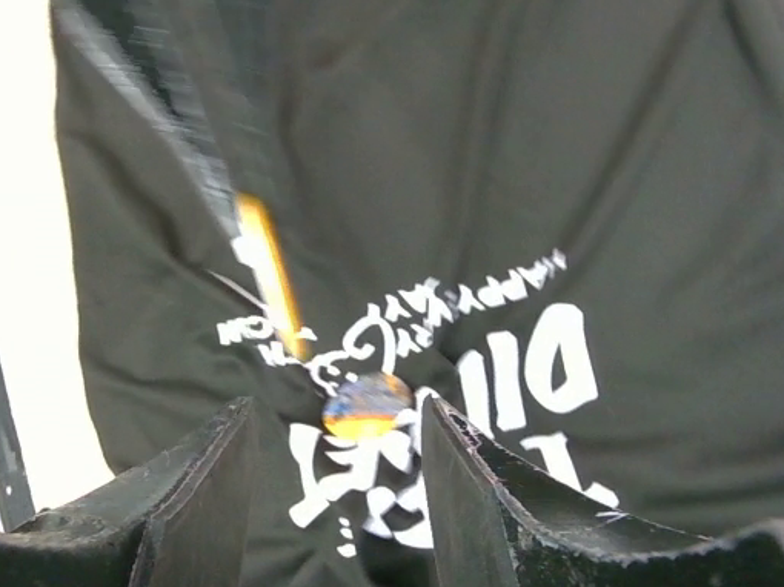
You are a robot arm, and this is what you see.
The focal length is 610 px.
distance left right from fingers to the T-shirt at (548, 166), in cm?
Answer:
10.3 right
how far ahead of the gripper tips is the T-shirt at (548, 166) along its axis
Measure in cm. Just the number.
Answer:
17.6
